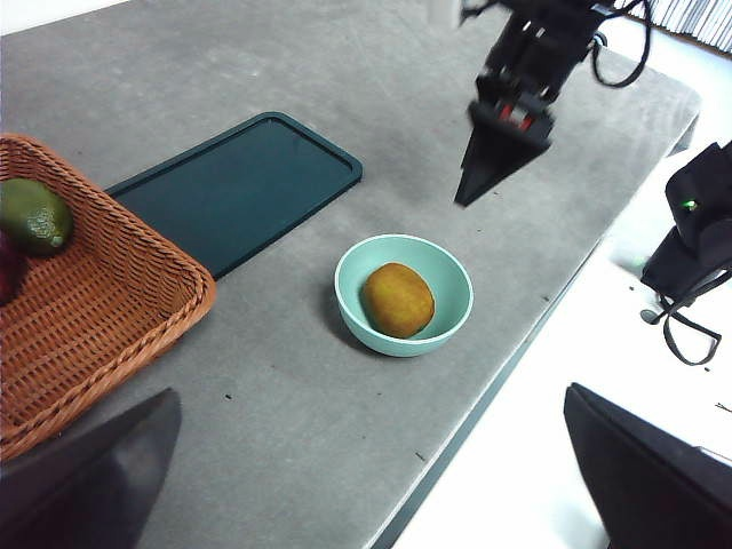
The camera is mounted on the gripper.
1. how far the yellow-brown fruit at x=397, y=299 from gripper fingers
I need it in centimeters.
32.4
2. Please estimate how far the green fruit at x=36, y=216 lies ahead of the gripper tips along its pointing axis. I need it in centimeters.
31.6
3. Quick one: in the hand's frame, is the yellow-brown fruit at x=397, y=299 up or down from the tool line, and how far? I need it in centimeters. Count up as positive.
-10.5
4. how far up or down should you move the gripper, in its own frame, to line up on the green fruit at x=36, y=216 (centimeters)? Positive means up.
-3.5
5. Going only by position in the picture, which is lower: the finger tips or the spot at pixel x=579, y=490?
the spot at pixel x=579, y=490
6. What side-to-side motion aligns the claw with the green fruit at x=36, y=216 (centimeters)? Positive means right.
-28.1
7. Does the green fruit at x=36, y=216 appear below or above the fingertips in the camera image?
above
